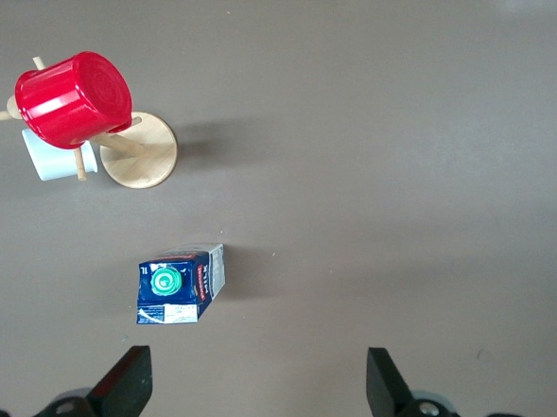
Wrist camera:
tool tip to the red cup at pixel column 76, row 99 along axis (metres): 0.16
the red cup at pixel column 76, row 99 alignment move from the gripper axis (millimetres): 164 left, 160 up
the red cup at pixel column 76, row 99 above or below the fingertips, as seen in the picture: above
